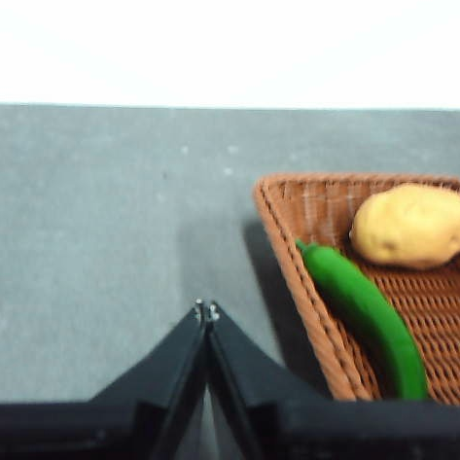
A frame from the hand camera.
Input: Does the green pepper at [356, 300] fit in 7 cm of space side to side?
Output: Yep.
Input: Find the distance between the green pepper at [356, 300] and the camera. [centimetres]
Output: That's 28.0 cm.
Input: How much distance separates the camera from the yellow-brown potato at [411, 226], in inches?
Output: Roughly 12.6 in from the viewpoint.
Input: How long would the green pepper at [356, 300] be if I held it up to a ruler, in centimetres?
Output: Approximately 12.3 cm.
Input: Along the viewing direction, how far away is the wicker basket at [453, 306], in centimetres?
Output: Roughly 31.8 cm from the viewpoint.
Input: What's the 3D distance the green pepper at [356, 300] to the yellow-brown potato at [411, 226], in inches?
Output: I get 3.2 in.
